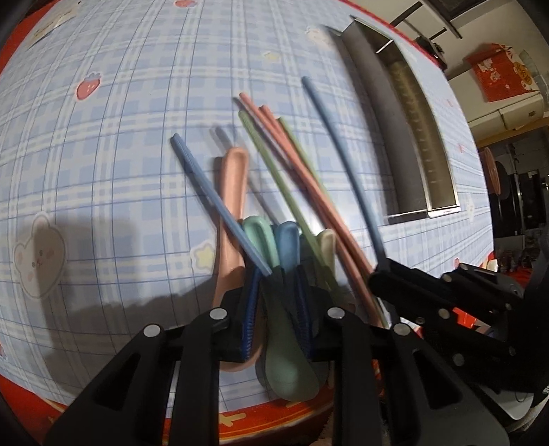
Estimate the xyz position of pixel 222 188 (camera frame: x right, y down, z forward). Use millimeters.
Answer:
(-32, -21, 130)

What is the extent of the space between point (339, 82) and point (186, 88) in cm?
16.0

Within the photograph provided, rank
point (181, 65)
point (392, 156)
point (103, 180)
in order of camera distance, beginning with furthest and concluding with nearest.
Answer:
point (392, 156) → point (181, 65) → point (103, 180)

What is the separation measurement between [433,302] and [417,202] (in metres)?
0.119

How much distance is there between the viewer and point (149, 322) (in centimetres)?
11.0

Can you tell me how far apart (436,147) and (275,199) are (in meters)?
0.230

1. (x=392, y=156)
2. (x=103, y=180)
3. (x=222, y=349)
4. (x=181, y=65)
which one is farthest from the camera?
(x=392, y=156)

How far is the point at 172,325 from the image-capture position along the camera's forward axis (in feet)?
0.378

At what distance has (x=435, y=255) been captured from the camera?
224mm

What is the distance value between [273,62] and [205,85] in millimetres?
75

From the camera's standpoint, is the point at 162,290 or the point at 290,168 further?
the point at 290,168

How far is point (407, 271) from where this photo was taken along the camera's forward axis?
4.26 inches

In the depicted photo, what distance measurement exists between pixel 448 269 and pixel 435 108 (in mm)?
313

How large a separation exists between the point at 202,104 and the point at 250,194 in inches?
3.08

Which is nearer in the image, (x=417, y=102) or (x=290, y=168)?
(x=290, y=168)

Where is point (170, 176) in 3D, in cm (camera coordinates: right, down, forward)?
(-6.6, -3.0, 12.6)

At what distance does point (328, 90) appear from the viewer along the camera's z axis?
7.25 inches

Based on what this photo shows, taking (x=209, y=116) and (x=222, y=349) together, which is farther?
(x=209, y=116)

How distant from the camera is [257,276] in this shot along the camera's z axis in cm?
11.5

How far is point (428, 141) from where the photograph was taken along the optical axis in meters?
0.217

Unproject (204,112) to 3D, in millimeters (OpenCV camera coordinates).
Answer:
(-51, -80, 137)

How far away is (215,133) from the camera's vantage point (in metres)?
0.139

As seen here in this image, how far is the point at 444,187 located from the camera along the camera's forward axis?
0.207 meters
